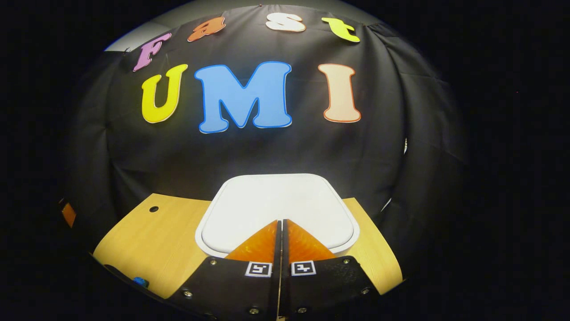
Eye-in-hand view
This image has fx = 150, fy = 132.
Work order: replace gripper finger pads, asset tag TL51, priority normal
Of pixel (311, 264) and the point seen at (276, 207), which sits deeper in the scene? The point seen at (276, 207)
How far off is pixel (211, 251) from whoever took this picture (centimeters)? Approximately 10.7 centimetres
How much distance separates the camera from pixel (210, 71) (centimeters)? Approximately 37.5 centimetres
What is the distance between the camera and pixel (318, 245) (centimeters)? Approximately 9.3 centimetres
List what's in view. Gripper fingers, two square markers, white tray-like object, wooden table, black cloth, colourful letters
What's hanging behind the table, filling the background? Black cloth
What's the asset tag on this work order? TL51
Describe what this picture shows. A fisheye view from a gripper facing a wooden table with a white tray-like object on it, in front of a black cloth with colourful letters.
